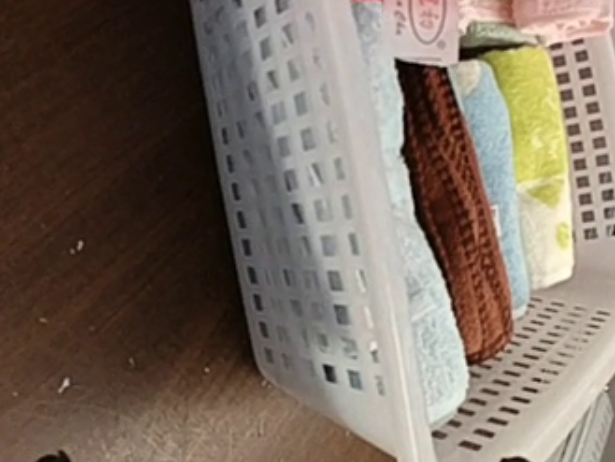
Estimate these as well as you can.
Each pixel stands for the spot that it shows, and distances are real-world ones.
> The point at <559, 307> is how far from the point at <120, 90>?
24.6 cm
> What depth does the camera see the point at <559, 307> at?
32.0 cm
> The point at <120, 90> — depth?
22.1 cm
> Okay, how far behind the point at <387, 275> does the point at <501, 365> sit?
11.4 cm
